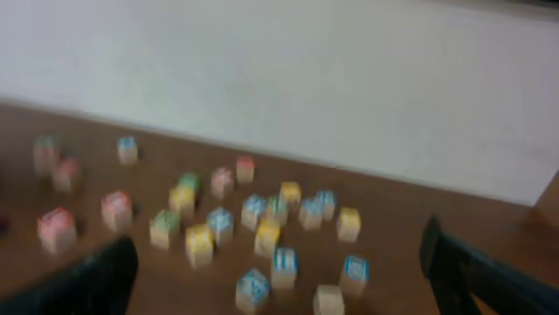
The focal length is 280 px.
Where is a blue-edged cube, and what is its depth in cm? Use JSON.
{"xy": [354, 279], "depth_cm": 37.1}
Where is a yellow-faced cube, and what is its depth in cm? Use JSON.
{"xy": [268, 227], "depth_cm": 41.2}
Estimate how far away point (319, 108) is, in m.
0.601
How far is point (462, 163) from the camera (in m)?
0.615
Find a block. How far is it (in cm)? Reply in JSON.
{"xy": [57, 232], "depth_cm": 35.8}
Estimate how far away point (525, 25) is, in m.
0.485
